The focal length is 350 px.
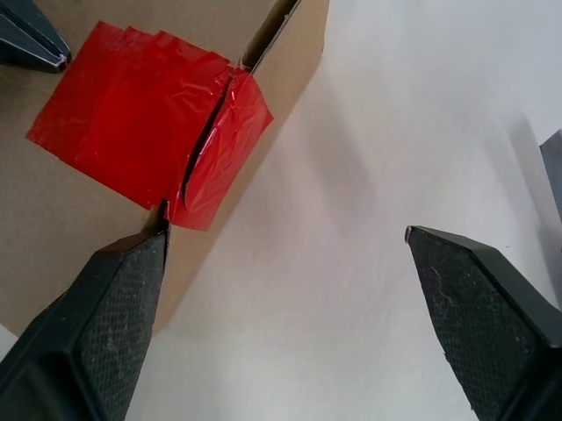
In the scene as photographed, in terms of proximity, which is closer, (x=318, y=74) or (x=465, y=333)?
(x=465, y=333)

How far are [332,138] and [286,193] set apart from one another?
35 mm

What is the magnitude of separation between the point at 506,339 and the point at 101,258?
0.262 ft

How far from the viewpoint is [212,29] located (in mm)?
104

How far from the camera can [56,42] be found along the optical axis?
0.335 feet

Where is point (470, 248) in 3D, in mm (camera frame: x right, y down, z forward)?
(42, 8, 73)

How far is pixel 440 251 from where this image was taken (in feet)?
0.28

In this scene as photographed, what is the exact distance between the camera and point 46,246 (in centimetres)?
9.7

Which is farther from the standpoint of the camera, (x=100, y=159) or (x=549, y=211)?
(x=549, y=211)

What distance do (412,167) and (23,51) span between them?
0.15 meters

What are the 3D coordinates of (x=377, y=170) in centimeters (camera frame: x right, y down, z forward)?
(4.8, -1.8, 16.0)

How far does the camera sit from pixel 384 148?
0.16m

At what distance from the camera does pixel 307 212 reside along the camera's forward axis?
0.525 feet

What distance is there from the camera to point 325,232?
15.7 cm

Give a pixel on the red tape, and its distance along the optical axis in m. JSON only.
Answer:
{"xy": [144, 118], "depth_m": 0.092}

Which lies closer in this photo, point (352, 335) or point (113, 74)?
point (113, 74)

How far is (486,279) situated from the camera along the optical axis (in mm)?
67
